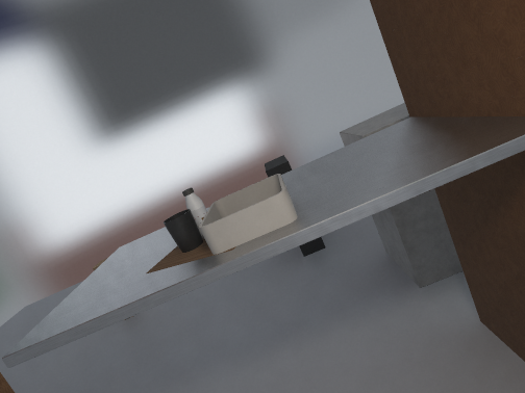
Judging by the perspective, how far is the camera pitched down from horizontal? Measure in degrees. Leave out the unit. 11
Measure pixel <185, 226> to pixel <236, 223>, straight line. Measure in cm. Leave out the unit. 19.1
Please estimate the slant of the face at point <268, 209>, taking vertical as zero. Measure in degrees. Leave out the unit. 0
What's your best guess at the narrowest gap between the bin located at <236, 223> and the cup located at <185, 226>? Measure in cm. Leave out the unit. 4.0
